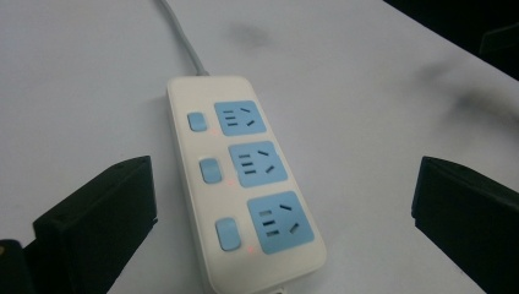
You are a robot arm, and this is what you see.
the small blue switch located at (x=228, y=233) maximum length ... 18 mm
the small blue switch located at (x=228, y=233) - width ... 12 mm
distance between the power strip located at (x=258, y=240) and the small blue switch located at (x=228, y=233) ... 18 mm
